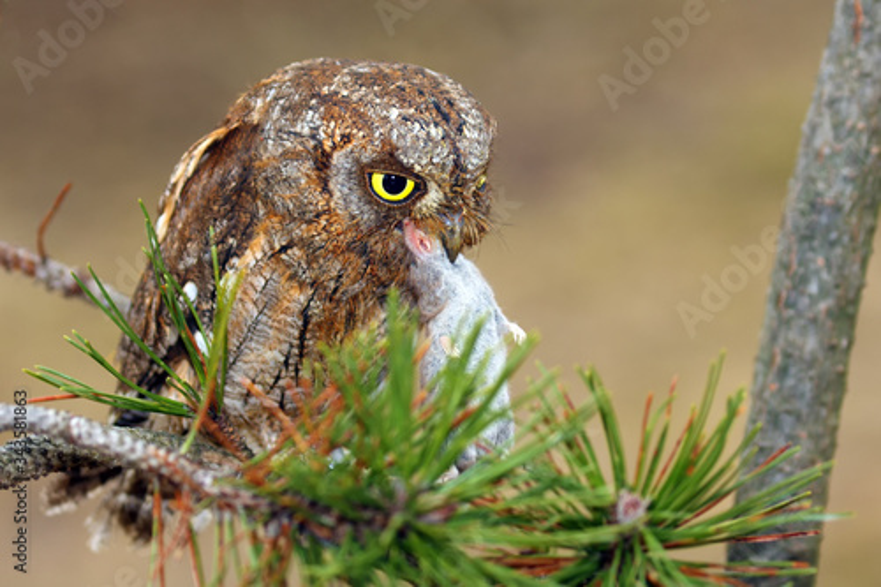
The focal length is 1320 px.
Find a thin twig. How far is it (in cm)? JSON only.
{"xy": [48, 219], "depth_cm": 48.5}
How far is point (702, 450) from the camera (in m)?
0.320
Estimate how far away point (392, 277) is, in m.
0.432
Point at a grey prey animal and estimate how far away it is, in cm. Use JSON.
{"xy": [455, 319], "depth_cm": 41.8}
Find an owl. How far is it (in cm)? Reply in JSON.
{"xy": [300, 235], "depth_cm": 42.6}
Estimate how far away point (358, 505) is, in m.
0.297
